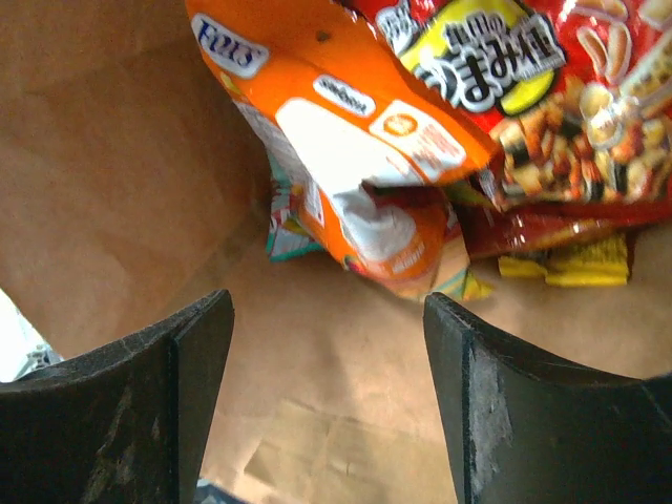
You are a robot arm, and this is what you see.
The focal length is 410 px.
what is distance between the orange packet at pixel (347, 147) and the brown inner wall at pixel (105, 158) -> Between the orange packet at pixel (347, 147) and the brown inner wall at pixel (105, 158), the distance is 13.1 centimeters.
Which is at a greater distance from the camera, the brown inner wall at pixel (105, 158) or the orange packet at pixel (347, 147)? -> Between the brown inner wall at pixel (105, 158) and the orange packet at pixel (347, 147), the greater distance from the camera belongs to the brown inner wall.
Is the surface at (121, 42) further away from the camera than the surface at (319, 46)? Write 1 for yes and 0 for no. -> 1
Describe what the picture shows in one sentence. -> Two black gripper fingers reach into a brown paper-like container holding colourful snack packets, including an orange one and a red one with Japanese writing.
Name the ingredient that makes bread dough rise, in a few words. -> Yeast
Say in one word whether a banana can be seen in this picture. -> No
